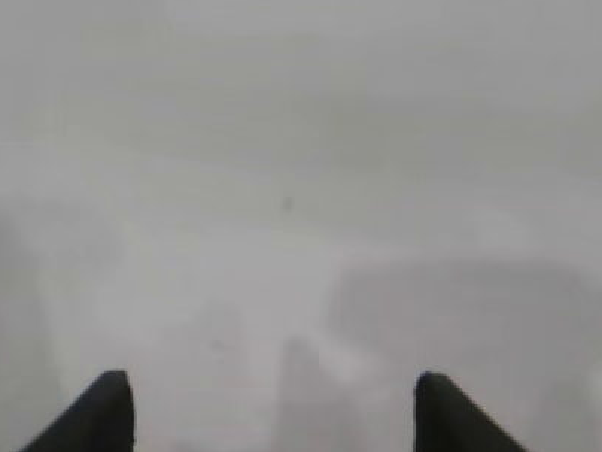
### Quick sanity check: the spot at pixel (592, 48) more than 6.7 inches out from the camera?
Yep.

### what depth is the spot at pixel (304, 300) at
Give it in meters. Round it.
About 0.23 meters.

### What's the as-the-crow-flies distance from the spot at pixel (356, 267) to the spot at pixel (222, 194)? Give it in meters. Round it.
About 0.05 meters.

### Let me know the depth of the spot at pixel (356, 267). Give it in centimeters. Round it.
About 23 centimeters.

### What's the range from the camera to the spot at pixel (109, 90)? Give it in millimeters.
About 267 millimeters.

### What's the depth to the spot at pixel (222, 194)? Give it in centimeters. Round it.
About 25 centimeters.

